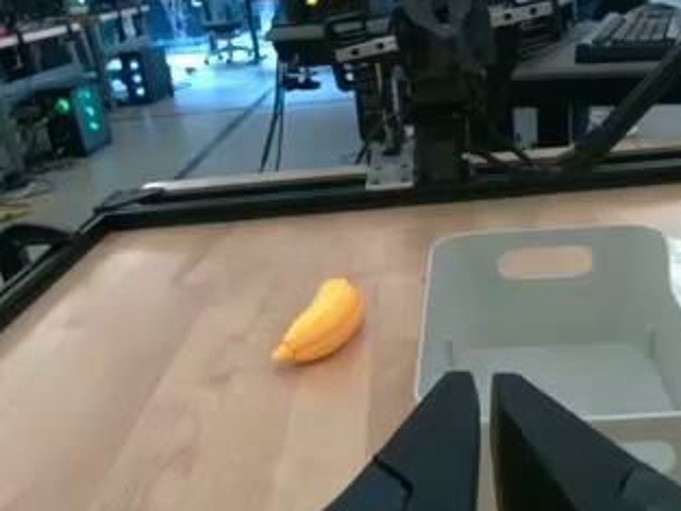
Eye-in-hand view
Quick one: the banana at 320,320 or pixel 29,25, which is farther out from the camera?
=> Pixel 29,25.
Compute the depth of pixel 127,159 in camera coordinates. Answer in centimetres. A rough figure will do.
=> About 434cm.
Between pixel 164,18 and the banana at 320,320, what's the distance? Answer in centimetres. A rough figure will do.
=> About 489cm.
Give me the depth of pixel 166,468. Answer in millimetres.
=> About 389mm.
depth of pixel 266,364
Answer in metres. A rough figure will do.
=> About 0.48m.
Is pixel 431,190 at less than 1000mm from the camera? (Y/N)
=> Y.
